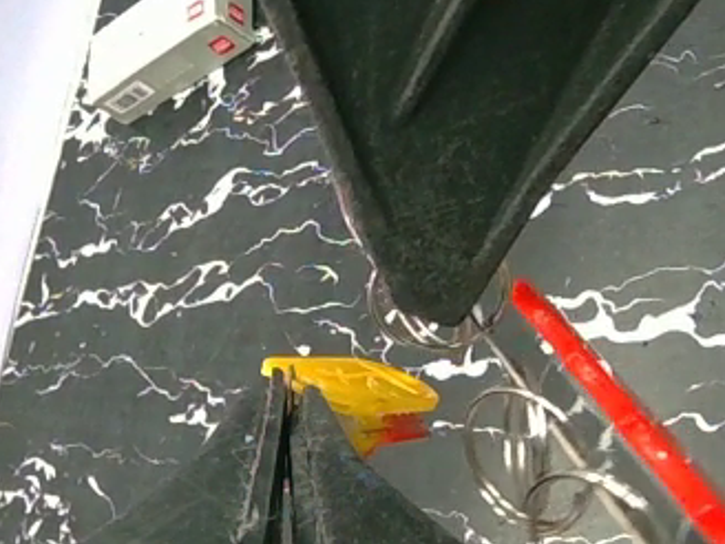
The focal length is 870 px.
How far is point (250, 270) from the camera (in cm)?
45.3
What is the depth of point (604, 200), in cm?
33.9
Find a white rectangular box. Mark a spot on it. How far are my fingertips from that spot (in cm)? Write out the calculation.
Where the fingertips would meet: at (287, 408), depth ≈ 14.9 cm
White rectangular box: at (188, 25), depth ≈ 50.1 cm
Ahead = object depth − fingertip depth = 50.1 − 14.9 = 35.2 cm
Right of the fingertips ≈ -6.1 cm
Down from the fingertips ≈ -17.6 cm
Distance = √(ahead² + right² + down²) = √(35.2² + (-6.1)² + (-17.6)²) = 39.8 cm
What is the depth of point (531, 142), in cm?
11.8
